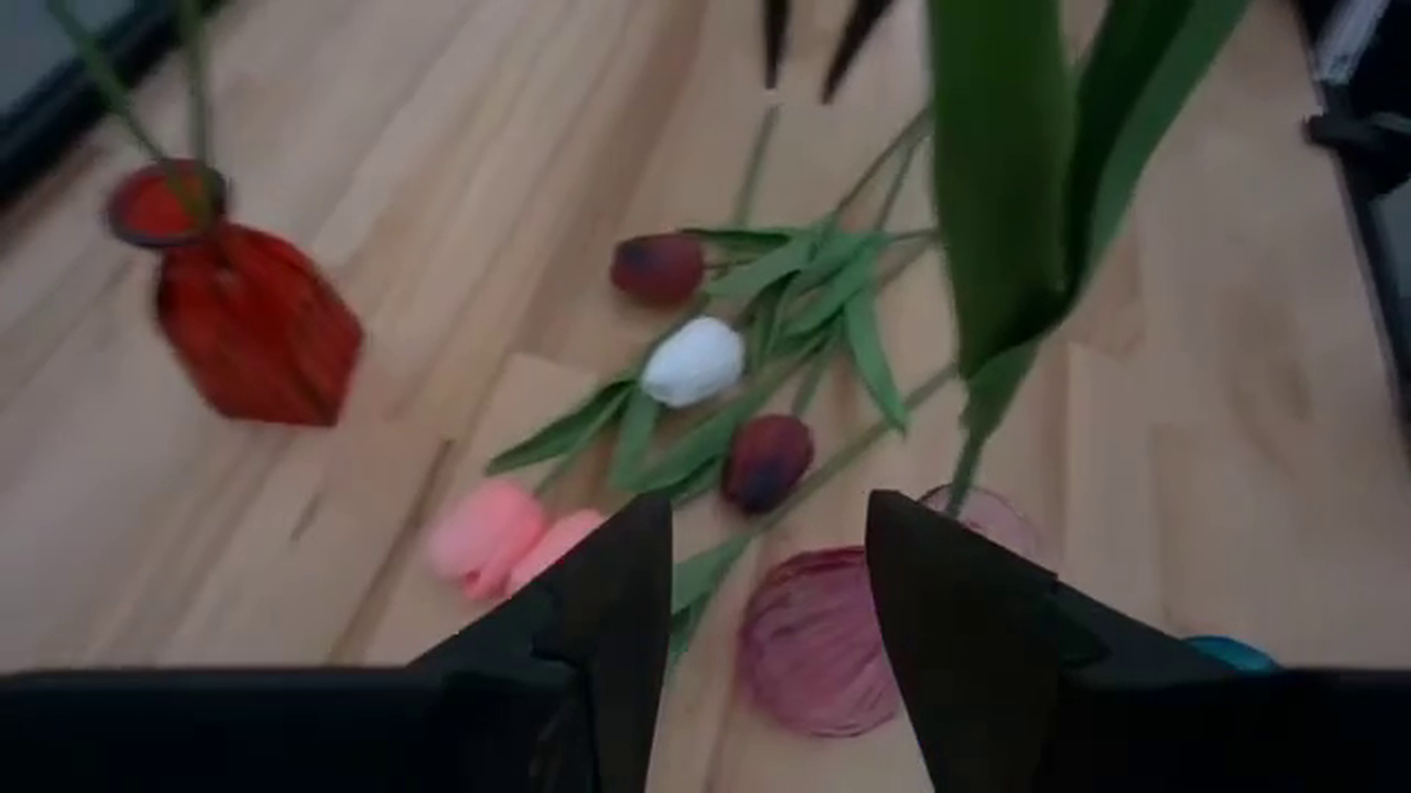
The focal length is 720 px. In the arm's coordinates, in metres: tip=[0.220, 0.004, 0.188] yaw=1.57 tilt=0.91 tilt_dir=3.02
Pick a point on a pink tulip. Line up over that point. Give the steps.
Pink tulip: pixel (488, 531)
Spot straight below the gripper: (659, 716)
Error right in the image ≈ -0.072 m
Error up in the image ≈ 0.063 m
Image right, in the arm's axes = (cos(yaw), sin(yaw)) = (cos(1.57), sin(1.57)) = (0.001, 1.000)
Image up, in the arm's axes = (-sin(yaw), cos(yaw)) = (-1.000, 0.001)
Move = error right · image right + error up · image up = -0.072 · (0.001, 1.000) + 0.063 · (-1.000, 0.001) = (-0.063, -0.072) m
Goal = tip + move = (0.220, 0.004) + (-0.063, -0.072) = (0.157, -0.068) m
Length of the move = √((-0.063)² + (-0.072)²) = 0.096 m
Lined up before the move (within 0.02 m)? 0.096 ≥ 0.02, so no
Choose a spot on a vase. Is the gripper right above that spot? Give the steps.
Vase: pixel (261, 329)
Spot straight below the gripper: (659, 716)
Error right in the image ≈ -0.158 m
Error up in the image ≈ 0.120 m
Image right, in the arm's axes = (cos(yaw), sin(yaw)) = (cos(1.57), sin(1.57)) = (0.001, 1.000)
Image up, in the arm's axes = (-sin(yaw), cos(yaw)) = (-1.000, 0.001)
Move = error right · image right + error up · image up = -0.158 · (0.001, 1.000) + 0.120 · (-1.000, 0.001) = (-0.120, -0.158) m
Goal = tip + move = (0.220, 0.004) + (-0.120, -0.158) = (0.100, -0.154) m
Length of the move = √((-0.120)² + (-0.158)²) = 0.198 m
Lined up (within 0.02 m)? 0.198 ≥ 0.02, so no
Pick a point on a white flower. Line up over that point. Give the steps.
White flower: pixel (693, 371)
Spot straight below the gripper: (659, 716)
Error right in the image ≈ 0.006 m
Error up in the image ≈ 0.135 m
Image right, in the arm's axes = (cos(yaw), sin(yaw)) = (cos(1.57), sin(1.57)) = (0.001, 1.000)
Image up, in the arm's axes = (-sin(yaw), cos(yaw)) = (-1.000, 0.001)
Move = error right · image right + error up · image up = 0.006 · (0.001, 1.000) + 0.135 · (-1.000, 0.001) = (-0.135, 0.006) m
Goal = tip + move = (0.220, 0.004) + (-0.135, 0.006) = (0.085, 0.010) m
Length of the move = √((-0.135)² + 0.006²) = 0.135 m
Lined up before the move (within 0.02 m)? 0.135 ≥ 0.02, so no
